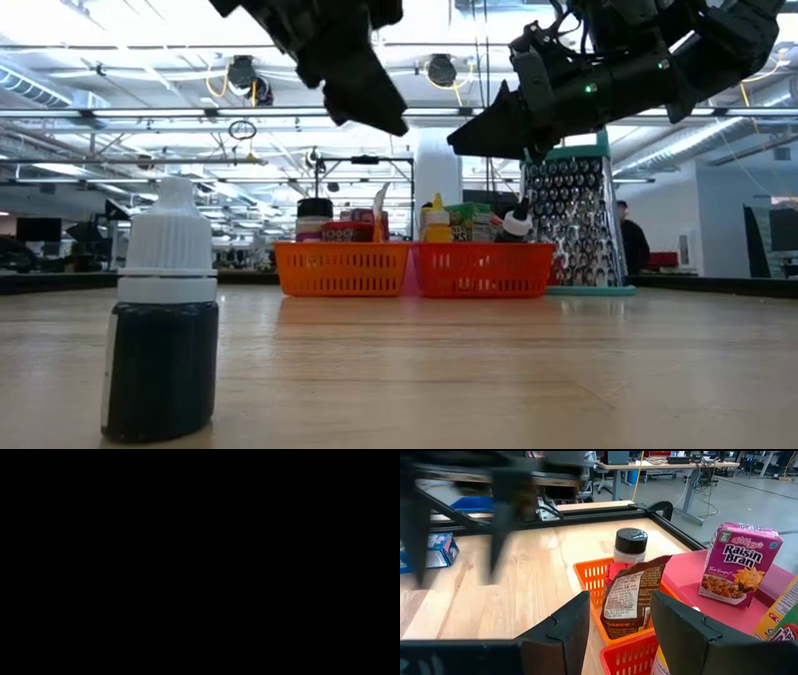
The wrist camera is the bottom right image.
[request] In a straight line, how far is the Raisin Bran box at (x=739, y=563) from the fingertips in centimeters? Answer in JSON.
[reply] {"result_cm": 26.2}
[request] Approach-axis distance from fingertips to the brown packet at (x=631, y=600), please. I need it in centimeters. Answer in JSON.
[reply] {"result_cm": 10.5}
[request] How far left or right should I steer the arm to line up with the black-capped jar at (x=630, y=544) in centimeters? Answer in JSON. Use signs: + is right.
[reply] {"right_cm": 3.0}
